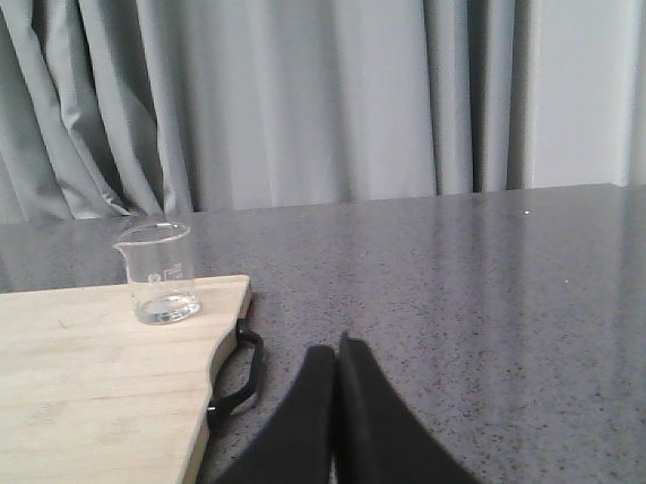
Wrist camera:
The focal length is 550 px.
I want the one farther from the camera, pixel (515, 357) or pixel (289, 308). Pixel (289, 308)
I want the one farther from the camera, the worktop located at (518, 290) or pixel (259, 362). The worktop located at (518, 290)
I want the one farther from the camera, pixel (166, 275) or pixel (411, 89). Pixel (411, 89)
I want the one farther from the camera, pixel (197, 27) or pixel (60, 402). Pixel (197, 27)
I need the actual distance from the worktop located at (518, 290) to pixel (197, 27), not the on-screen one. 559mm
